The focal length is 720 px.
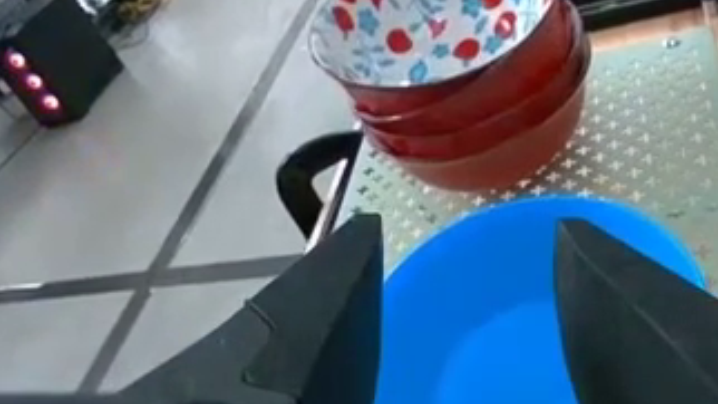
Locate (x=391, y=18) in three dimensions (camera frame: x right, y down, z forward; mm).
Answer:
(18, -97, 377)

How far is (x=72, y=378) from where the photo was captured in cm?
222.9

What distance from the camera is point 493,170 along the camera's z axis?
34.3cm

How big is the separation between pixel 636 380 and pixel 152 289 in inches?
94.83

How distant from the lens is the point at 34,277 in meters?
2.737

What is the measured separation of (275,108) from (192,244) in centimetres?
71.0

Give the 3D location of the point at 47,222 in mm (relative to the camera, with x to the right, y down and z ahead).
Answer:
(-1240, 72, 3015)

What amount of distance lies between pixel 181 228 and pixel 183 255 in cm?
14.9

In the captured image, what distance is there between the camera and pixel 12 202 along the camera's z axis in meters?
3.277

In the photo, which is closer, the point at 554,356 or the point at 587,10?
the point at 554,356

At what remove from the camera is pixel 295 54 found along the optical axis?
3168mm

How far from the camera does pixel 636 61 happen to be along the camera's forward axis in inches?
23.22

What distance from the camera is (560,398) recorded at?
24.3 centimetres

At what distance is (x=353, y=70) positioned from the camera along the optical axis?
355mm

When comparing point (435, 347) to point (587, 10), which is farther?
point (587, 10)

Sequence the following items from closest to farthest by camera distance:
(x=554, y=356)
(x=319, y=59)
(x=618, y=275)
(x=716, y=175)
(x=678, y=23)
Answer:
1. (x=618, y=275)
2. (x=554, y=356)
3. (x=319, y=59)
4. (x=716, y=175)
5. (x=678, y=23)

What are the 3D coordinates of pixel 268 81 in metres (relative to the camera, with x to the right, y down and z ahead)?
(-0.380, -0.518, 3.092)

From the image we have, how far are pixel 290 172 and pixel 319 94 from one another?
218.7 cm

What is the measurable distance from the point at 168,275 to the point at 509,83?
2211 mm

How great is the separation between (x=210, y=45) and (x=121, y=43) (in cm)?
85.9

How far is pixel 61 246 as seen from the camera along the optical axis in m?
2.820

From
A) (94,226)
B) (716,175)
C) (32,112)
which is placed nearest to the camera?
(716,175)

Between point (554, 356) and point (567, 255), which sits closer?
point (567, 255)
